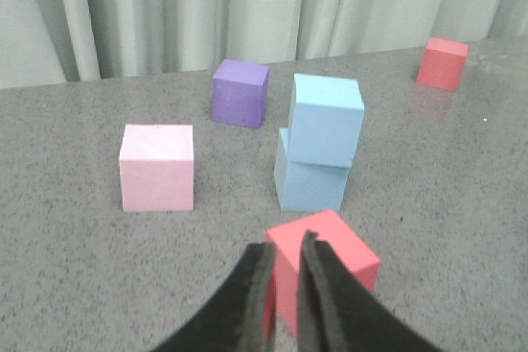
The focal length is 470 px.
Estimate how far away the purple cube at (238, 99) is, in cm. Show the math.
Real size ≈ 7.8 cm
Edge pixels: (235, 124), (244, 63)
Apparent size = √((244 - 235)² + (124 - 63)²) = 62 px
Depth = focal length · real size / apparent size = 470 · 7.8 / 62 = 59.1 cm
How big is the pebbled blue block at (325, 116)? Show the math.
Real size ≈ 8.1 cm
Edge pixels: (321, 164), (330, 77)
Apparent size = √((330 - 321)² + (164 - 77)²) = 87 px
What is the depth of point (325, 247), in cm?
11.1
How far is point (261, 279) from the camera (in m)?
0.096
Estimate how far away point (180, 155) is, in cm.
41.2
